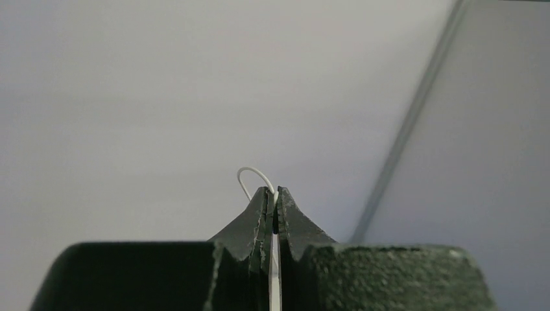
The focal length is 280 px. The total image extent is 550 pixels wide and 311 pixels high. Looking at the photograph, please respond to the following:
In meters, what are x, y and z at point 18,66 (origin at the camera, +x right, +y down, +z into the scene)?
(-0.328, -0.108, 0.344)

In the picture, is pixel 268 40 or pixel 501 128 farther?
pixel 501 128

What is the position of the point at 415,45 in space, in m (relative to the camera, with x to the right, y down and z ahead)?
(0.303, -0.243, 0.626)

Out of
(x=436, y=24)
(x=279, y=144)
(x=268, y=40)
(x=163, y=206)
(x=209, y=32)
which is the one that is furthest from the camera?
(x=436, y=24)

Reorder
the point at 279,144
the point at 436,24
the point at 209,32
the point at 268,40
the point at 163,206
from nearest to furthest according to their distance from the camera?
1. the point at 209,32
2. the point at 268,40
3. the point at 163,206
4. the point at 279,144
5. the point at 436,24

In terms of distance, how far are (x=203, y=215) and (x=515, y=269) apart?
0.676 metres

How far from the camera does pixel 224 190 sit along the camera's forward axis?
566 mm

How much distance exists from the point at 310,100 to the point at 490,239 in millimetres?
516

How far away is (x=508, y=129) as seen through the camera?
0.591 m

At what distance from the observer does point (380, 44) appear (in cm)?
58.0

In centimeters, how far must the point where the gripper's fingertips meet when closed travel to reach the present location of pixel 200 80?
35.4

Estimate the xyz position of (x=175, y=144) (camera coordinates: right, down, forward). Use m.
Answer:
(-0.181, -0.016, 0.479)

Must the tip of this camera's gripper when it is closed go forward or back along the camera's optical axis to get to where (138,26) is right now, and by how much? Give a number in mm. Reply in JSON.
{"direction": "forward", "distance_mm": 232}

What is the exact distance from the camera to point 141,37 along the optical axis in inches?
15.31

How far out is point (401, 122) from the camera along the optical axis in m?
0.725

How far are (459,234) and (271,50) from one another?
614mm

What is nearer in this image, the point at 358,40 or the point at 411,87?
the point at 358,40

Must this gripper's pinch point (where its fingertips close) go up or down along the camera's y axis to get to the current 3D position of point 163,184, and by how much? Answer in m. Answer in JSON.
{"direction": "down", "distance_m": 0.038}

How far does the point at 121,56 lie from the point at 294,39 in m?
0.275

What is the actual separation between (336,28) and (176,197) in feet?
1.430

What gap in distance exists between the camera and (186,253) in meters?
0.033

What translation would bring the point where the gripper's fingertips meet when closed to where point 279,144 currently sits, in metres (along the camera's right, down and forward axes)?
(0.000, -0.038, 0.429)

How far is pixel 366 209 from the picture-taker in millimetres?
834

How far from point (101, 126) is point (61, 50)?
0.362 ft

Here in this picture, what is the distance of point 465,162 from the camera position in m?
0.653

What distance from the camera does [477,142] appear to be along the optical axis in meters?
0.634

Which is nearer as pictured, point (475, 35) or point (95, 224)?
point (95, 224)
